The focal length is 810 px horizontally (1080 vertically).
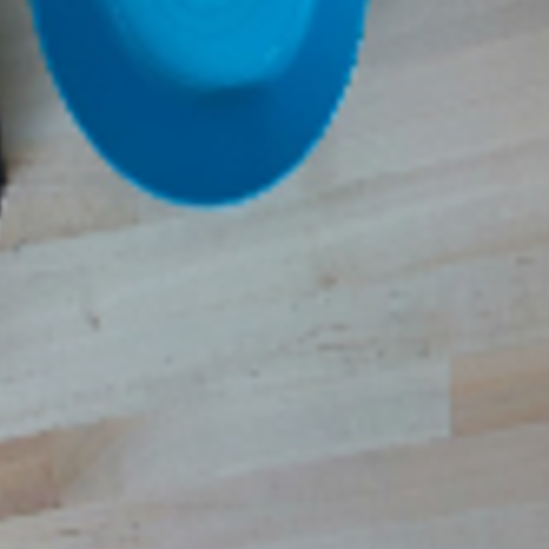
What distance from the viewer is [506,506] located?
1.339 ft

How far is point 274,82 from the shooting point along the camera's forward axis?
335mm

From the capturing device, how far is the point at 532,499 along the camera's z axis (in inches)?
16.02

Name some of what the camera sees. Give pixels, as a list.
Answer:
- bowl (201, 16)

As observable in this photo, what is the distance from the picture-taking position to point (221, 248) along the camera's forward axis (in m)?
0.361

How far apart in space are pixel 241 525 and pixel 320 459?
4.9 centimetres

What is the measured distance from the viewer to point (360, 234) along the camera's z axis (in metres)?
0.362

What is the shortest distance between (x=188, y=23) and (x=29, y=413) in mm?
156

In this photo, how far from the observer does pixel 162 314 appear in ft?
1.213

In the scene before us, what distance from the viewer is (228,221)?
0.357 m

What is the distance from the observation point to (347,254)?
1.197ft

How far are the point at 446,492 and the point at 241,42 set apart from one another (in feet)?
0.635

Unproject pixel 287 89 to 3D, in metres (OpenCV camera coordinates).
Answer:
(0.005, -0.056, 0.330)

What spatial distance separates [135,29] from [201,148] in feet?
0.145

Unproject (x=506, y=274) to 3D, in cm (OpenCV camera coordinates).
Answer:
(10.4, 0.0, 37.1)
